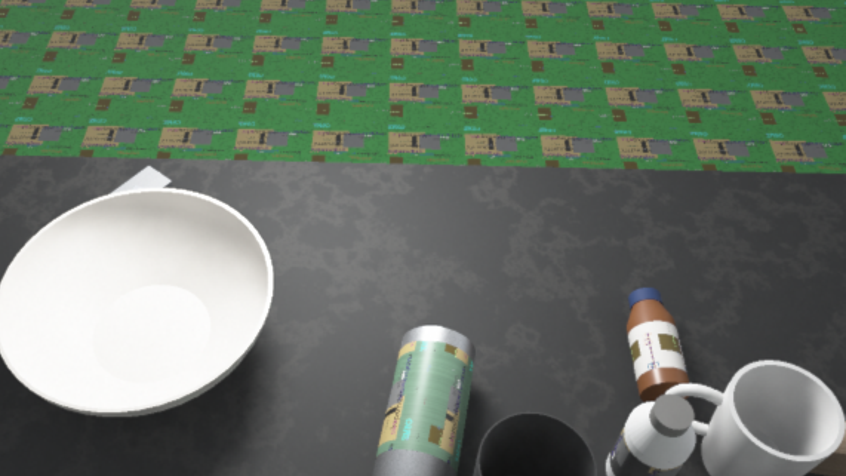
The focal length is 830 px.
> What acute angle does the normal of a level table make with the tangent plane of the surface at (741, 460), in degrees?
4
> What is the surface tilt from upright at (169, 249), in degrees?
51
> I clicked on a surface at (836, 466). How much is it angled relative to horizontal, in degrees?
90
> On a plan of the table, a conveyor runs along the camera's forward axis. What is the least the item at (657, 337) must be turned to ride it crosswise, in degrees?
89
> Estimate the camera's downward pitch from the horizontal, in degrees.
50
